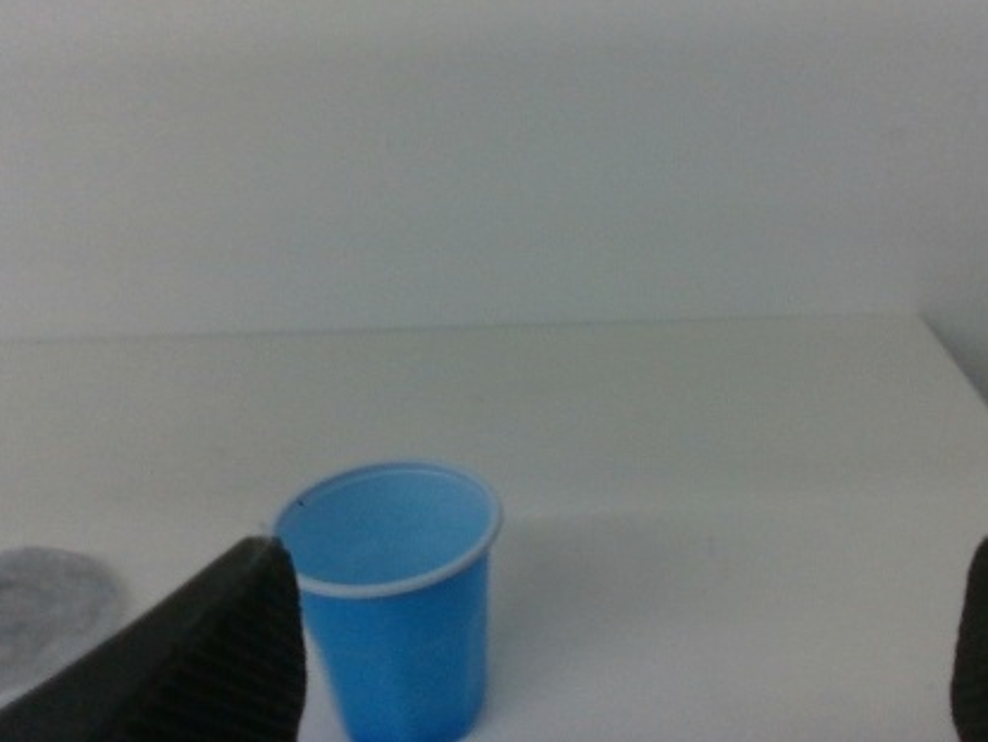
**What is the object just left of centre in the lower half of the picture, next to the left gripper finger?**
A blue cup

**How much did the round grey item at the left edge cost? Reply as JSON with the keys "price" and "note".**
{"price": null, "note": "The price can't be told from the photo."}

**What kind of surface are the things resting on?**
A plain, whitish flat surface

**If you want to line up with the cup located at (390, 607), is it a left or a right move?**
left

